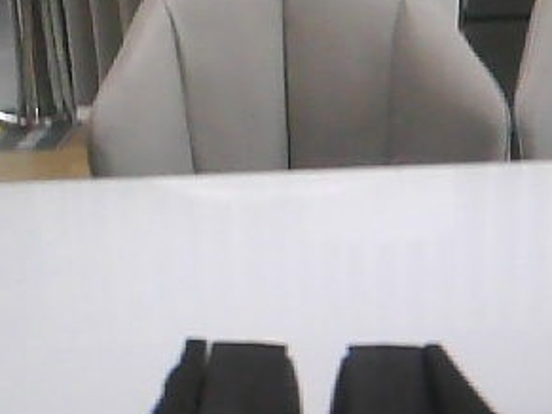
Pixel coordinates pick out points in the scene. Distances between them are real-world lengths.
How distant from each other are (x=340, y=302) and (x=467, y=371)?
11.7 centimetres

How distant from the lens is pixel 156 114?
1.08 meters

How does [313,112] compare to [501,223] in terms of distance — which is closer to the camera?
[501,223]

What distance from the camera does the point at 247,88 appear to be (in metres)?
1.15

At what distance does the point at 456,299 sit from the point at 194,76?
1.927 ft

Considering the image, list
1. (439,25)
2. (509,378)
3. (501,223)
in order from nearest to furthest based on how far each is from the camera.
1. (509,378)
2. (501,223)
3. (439,25)

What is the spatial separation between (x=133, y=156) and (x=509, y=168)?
0.42 meters

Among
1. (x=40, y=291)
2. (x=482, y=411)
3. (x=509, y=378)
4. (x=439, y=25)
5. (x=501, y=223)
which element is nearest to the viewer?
(x=482, y=411)

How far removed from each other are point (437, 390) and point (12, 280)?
2.014 ft

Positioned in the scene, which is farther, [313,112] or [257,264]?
[313,112]

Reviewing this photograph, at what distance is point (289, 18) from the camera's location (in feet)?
3.81

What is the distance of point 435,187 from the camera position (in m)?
0.84

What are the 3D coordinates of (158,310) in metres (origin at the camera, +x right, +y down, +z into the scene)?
(-0.078, 0.068, 0.621)

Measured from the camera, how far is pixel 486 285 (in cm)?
63.9

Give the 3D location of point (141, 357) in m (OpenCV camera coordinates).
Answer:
(-0.080, 0.090, 0.561)

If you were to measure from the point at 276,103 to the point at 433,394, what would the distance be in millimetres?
1071

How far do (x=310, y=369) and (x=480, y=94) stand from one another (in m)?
0.61

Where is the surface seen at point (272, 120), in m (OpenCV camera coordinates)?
(-0.005, -0.108, 1.161)

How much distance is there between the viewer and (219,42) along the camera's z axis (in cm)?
113.1

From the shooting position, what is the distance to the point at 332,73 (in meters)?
1.15

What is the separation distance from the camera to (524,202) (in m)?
0.79

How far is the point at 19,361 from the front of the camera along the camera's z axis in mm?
564

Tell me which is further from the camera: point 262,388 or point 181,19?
point 181,19
